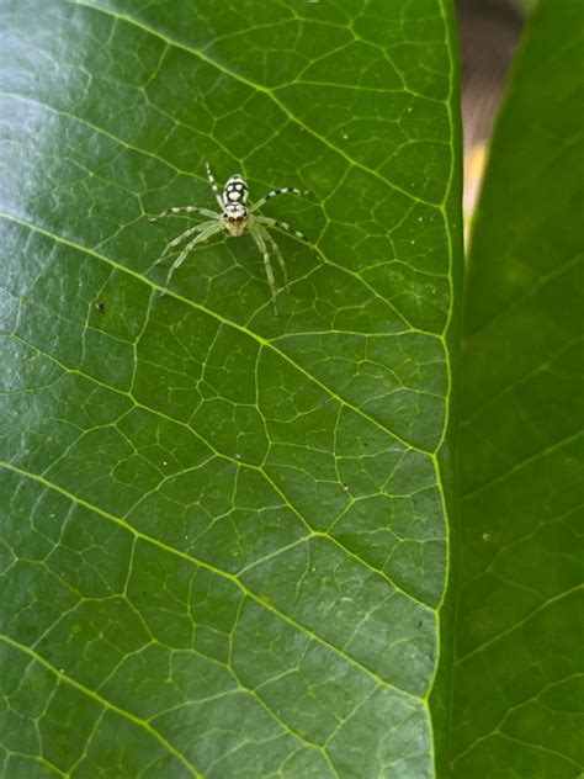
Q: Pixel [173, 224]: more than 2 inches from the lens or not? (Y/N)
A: Y
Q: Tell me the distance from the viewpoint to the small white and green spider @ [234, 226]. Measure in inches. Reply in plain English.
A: The range from the camera to the small white and green spider @ [234, 226] is 5.0 inches.
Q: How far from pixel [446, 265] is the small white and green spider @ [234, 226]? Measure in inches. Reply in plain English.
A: Going straight from the small white and green spider @ [234, 226] to pixel [446, 265] covers 0.9 inches.
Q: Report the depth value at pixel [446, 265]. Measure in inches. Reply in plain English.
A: Pixel [446, 265] lies at roughly 4.6 inches from the camera.
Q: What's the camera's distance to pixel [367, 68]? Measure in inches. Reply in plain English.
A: Pixel [367, 68] has a depth from the camera of 4.8 inches.
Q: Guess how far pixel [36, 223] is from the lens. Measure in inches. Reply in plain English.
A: Pixel [36, 223] appears at a camera distance of 4.8 inches.
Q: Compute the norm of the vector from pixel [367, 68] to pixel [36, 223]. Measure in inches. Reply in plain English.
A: The distance separating pixel [367, 68] and pixel [36, 223] is roughly 1.3 inches.
